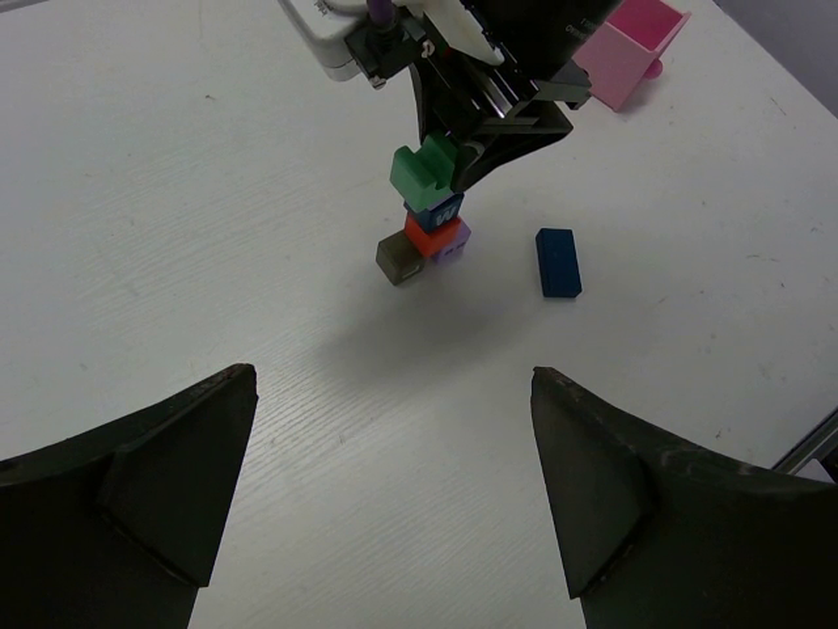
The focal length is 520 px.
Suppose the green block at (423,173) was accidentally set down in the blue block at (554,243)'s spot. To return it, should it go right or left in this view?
Left
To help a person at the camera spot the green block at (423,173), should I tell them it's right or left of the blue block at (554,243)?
Left
